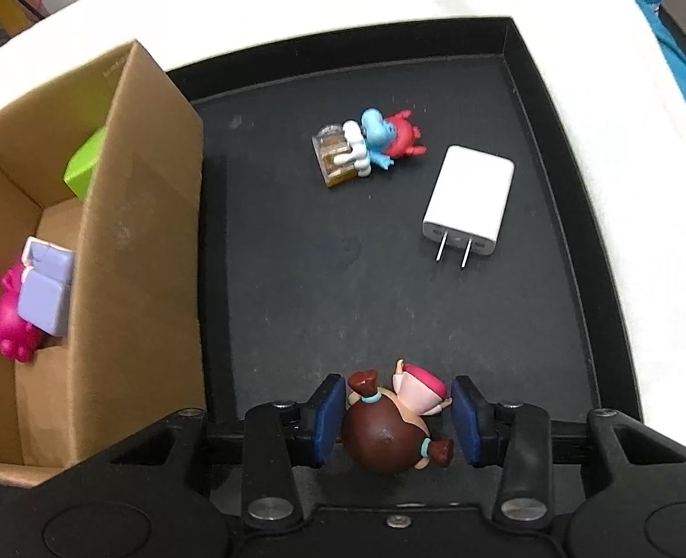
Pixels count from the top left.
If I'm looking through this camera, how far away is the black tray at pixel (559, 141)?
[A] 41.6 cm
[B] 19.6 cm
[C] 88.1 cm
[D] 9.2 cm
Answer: B
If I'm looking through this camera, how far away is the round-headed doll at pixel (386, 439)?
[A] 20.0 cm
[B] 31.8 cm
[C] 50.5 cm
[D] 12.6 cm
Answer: D
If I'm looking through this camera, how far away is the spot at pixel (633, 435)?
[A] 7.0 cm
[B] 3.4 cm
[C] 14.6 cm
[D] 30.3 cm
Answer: A
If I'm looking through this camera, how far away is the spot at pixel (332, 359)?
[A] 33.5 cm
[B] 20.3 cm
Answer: B
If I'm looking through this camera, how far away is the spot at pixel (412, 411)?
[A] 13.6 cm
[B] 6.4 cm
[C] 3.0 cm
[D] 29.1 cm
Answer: A
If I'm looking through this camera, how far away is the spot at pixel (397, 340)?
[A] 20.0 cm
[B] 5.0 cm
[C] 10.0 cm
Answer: A
